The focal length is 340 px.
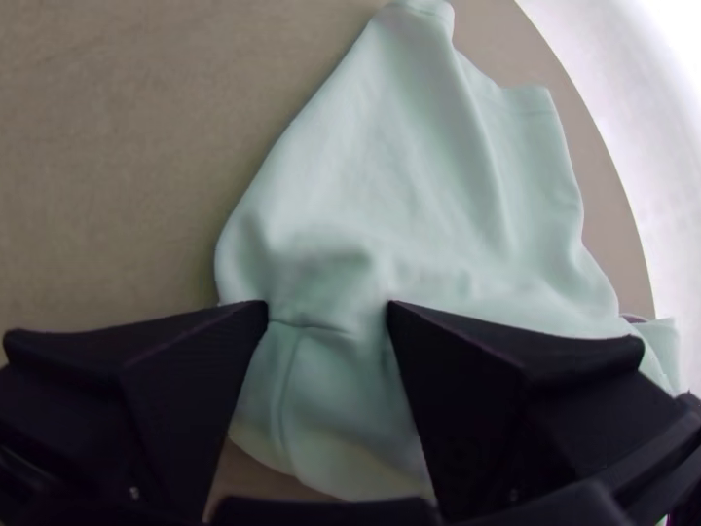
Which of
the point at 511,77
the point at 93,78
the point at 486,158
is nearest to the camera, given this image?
the point at 93,78

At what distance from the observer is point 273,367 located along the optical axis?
10.5 centimetres

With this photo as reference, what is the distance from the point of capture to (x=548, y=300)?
152 mm

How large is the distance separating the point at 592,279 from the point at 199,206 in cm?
20.8

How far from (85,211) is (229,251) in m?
0.062

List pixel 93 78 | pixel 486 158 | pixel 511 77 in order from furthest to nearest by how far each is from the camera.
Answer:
pixel 511 77 → pixel 486 158 → pixel 93 78

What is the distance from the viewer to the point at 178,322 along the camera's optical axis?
0.063m

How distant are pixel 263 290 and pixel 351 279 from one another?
1.19 inches

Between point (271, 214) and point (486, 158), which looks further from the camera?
point (486, 158)

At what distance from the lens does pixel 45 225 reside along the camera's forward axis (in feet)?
0.286

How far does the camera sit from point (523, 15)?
0.326 m

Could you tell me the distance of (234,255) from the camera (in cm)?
10.7

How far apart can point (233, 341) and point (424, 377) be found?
1.98 inches

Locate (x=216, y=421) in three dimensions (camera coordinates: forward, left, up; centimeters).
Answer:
(7.3, 3.2, -4.1)

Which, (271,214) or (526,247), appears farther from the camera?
(526,247)

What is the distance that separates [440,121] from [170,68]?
13.5 centimetres

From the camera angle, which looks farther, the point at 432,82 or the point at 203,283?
the point at 432,82

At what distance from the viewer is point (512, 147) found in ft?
0.600

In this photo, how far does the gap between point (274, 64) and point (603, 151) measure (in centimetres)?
38.8

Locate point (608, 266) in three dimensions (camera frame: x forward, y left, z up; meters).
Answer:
(0.243, -0.240, -0.012)

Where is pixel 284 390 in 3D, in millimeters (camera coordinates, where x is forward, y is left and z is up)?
(103, 21, -42)

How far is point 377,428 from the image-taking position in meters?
0.108

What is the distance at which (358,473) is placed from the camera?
11.1cm
